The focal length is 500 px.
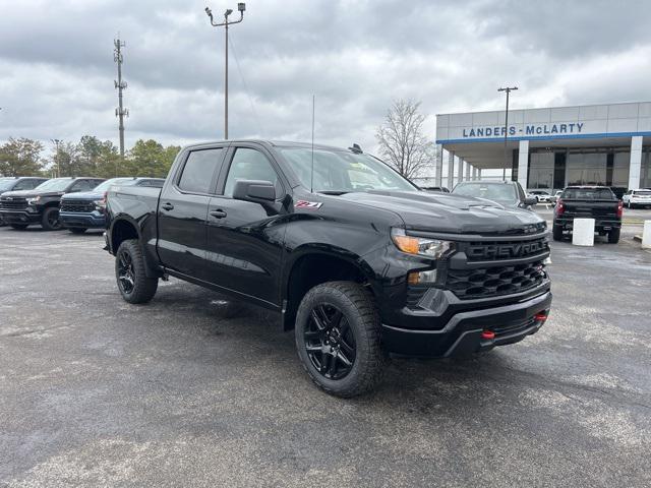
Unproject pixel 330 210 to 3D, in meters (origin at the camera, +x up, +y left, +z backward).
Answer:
(0.23, -0.03, -3.55)

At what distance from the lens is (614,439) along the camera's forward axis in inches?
118

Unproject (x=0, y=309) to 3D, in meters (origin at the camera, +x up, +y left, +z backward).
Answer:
(-0.77, 3.82, -5.86)

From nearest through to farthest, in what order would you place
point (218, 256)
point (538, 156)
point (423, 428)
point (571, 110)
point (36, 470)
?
1. point (36, 470)
2. point (423, 428)
3. point (218, 256)
4. point (571, 110)
5. point (538, 156)

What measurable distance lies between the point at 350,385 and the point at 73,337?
9.84 ft

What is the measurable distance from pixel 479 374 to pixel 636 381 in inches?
47.0

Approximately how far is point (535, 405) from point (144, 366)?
9.85 ft

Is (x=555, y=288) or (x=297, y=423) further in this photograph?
(x=555, y=288)

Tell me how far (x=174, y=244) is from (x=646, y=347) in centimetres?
472

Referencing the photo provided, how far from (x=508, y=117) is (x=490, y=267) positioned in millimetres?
43891

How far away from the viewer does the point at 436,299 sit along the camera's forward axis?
10.1ft

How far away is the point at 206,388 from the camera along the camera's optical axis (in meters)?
3.66

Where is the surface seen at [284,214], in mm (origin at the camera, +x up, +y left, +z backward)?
(233, 319, -3867)

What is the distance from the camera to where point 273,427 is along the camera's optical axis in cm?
310

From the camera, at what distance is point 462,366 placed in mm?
4199

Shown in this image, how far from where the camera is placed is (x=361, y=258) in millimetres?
3262

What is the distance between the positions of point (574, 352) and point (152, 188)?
15.7ft

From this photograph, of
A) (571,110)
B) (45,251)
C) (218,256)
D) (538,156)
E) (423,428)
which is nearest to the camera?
(423,428)

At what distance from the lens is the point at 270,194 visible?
12.3 ft

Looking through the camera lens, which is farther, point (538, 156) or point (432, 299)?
point (538, 156)

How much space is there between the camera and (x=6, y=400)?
343 cm

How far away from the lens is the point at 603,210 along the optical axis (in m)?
13.8
